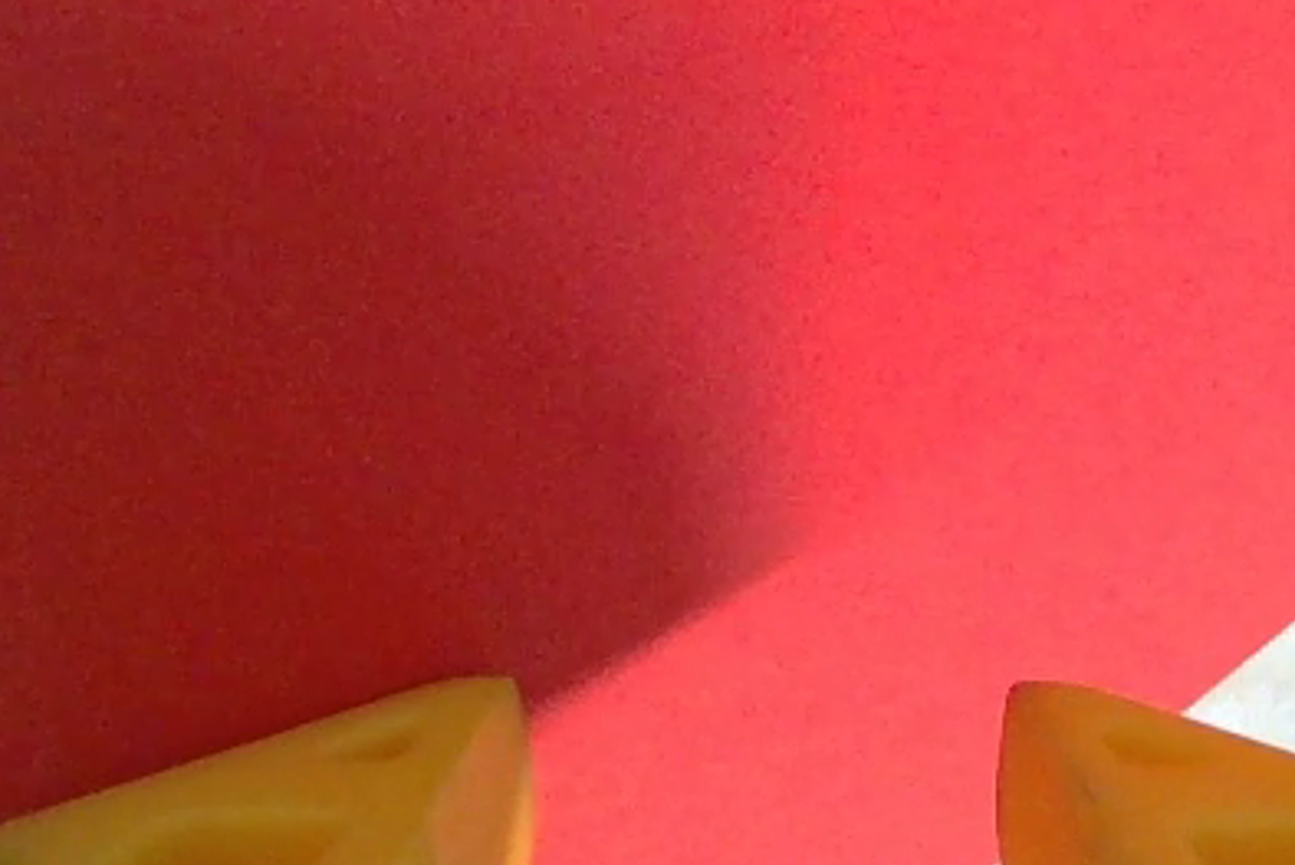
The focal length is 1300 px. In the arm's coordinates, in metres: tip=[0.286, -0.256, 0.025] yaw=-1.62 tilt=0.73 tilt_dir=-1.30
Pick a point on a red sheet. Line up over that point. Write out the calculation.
Red sheet: at (662, 97)
Where the gripper would land: (668, 679)
Offset right in the picture ≈ -0.001 m
Offset up in the picture ≈ 0.046 m
Picture right, in the arm's axes = (cos(yaw), sin(yaw)) = (cos(-1.62), sin(-1.62)) = (-0.049, -0.999)
Picture up, in the arm's axes = (-sin(yaw), cos(yaw)) = (0.999, -0.049)
Move = offset right × picture right + offset up × picture up = -0.001 × (-0.049, -0.999) + 0.046 × (0.999, -0.049) = (0.046, -0.001) m
Goal = tip + move = (0.286, -0.256) + (0.046, -0.001) = (0.332, -0.257) m
Distance to move = √(0.046² + (-0.001)²) = 0.046 m
Lined up before moving (within 0.02 m)? 0.046 ≥ 0.02, so no
